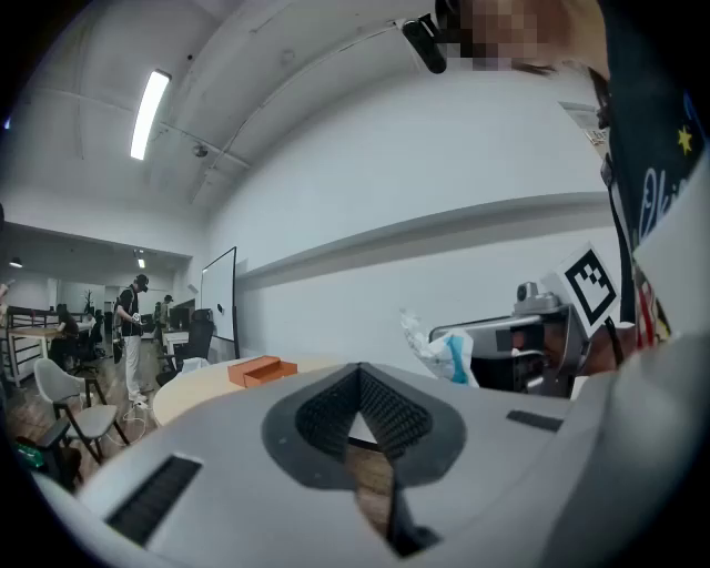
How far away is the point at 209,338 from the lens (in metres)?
1.428

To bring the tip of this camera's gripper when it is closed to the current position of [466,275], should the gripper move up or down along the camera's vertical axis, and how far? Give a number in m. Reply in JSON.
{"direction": "up", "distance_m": 0.094}

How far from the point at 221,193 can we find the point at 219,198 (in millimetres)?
154

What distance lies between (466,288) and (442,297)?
0.133 m

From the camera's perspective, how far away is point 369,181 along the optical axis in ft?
3.015

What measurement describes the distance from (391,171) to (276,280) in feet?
4.277

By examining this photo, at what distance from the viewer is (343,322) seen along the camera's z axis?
1100mm

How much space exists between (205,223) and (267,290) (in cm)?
268.1

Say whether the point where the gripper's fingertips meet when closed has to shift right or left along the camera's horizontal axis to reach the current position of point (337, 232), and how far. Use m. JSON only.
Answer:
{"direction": "left", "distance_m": 0.117}

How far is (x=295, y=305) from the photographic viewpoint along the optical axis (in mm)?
1338

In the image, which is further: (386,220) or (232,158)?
(232,158)

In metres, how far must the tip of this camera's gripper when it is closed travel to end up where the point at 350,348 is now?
1.022

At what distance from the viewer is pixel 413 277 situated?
902mm

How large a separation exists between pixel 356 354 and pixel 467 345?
1.000m

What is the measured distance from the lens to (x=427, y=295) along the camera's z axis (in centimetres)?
85.7

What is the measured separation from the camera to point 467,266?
76.5cm

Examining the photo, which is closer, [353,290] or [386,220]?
[386,220]

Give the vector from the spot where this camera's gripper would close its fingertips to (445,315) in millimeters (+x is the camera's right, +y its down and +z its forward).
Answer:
(458, 114, 692)

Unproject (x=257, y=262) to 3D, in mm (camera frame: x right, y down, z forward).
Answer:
(-902, -196, 1411)

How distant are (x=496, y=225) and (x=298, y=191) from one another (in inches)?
54.77

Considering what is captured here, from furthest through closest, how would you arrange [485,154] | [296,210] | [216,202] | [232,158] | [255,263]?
[216,202] → [232,158] → [255,263] → [296,210] → [485,154]

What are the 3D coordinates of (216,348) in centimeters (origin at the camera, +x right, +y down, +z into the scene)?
(-230.3, 108.6, 220.3)

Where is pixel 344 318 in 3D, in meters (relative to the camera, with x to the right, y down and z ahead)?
(-0.076, 0.237, 1.100)

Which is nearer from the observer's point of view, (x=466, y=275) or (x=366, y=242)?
(x=466, y=275)

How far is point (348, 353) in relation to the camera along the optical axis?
3.478 ft

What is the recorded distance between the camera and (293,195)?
1265 millimetres

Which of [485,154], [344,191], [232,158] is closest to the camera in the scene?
[485,154]
